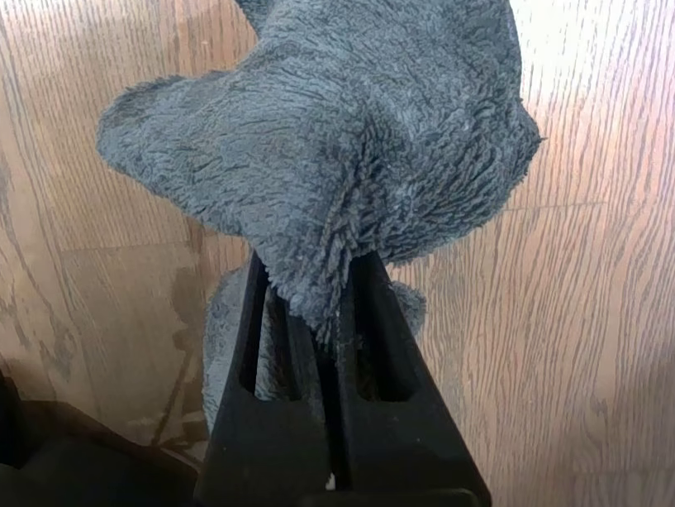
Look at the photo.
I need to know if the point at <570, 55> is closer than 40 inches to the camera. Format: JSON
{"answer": true}
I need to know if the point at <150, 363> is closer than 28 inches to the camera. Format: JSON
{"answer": true}
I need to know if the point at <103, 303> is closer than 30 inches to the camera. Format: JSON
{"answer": true}
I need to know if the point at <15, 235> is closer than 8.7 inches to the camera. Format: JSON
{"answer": false}
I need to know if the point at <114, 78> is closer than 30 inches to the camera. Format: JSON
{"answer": true}
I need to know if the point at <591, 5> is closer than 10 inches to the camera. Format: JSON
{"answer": false}
